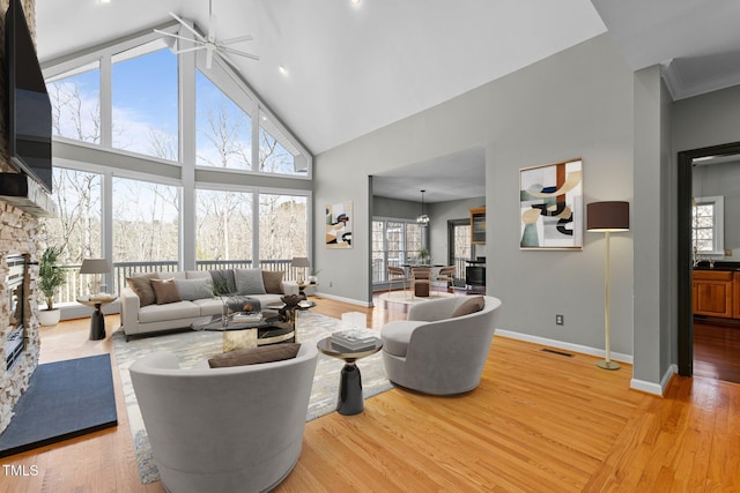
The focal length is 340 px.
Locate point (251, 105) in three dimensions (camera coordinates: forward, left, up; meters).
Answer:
(7.60, 2.67, 3.18)

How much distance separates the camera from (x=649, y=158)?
2820 mm

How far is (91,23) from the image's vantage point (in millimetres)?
5266

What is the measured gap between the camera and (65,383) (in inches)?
114

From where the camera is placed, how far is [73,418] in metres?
2.35

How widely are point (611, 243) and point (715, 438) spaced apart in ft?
6.29

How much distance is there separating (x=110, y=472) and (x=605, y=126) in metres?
4.96

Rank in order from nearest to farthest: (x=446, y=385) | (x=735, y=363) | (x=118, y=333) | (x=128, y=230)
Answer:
(x=446, y=385), (x=735, y=363), (x=118, y=333), (x=128, y=230)

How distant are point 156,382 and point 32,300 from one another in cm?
279

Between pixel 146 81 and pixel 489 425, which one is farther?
pixel 146 81

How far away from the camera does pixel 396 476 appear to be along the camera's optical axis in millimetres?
1788

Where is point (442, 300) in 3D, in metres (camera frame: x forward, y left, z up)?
(3.45, -0.74, -0.56)

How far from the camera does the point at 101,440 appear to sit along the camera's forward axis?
215cm

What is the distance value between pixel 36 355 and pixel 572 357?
17.6 feet

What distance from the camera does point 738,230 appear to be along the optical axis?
17.5 ft

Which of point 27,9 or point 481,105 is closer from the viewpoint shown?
point 27,9

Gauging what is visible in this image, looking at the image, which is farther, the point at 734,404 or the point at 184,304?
the point at 184,304

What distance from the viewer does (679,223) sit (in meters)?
3.17

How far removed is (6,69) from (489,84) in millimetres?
4816

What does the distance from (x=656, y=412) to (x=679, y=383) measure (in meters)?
0.84

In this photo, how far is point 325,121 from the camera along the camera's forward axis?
7020 millimetres

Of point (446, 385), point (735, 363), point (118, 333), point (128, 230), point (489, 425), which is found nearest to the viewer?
point (489, 425)

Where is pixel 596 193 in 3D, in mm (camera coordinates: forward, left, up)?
(3648, -2442, 575)
